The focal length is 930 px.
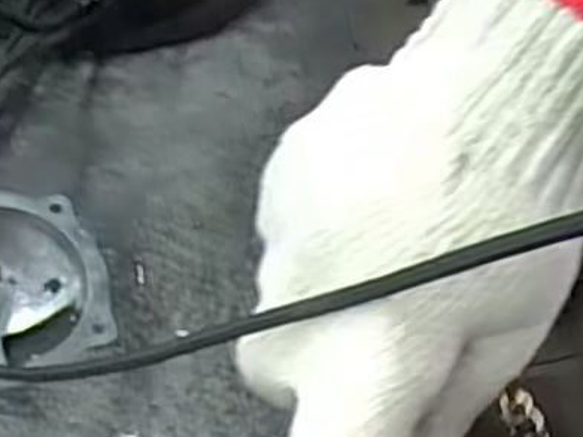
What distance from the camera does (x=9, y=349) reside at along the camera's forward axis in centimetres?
36.6

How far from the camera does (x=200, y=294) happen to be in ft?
1.31

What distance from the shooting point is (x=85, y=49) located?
51.5 cm

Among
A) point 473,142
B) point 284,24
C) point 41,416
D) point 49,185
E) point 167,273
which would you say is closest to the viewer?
point 473,142

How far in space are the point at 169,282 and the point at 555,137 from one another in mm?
195

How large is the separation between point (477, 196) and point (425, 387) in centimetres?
5.4

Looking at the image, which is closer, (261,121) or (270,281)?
(270,281)

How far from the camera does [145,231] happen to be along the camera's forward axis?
423 millimetres

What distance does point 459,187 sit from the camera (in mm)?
255

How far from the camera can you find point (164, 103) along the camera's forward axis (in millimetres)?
499

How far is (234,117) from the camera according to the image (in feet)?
1.59

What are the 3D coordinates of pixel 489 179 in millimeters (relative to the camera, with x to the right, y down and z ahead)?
(54, -11, 256)

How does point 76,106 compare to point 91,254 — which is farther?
point 76,106

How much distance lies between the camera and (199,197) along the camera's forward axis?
17.45 inches

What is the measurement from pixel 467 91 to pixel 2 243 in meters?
0.20

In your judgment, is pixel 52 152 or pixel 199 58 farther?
pixel 199 58

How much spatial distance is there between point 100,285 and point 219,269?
2.79 inches

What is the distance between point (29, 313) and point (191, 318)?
0.07 metres

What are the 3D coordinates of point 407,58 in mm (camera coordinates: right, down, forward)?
(36, -49, 288)

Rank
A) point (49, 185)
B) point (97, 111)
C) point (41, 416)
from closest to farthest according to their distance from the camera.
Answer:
point (41, 416) < point (49, 185) < point (97, 111)

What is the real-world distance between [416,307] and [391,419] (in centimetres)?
3.0

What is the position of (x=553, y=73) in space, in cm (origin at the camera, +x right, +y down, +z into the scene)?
(7.4, -4.1, 26.5)

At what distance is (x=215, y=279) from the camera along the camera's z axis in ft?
1.33
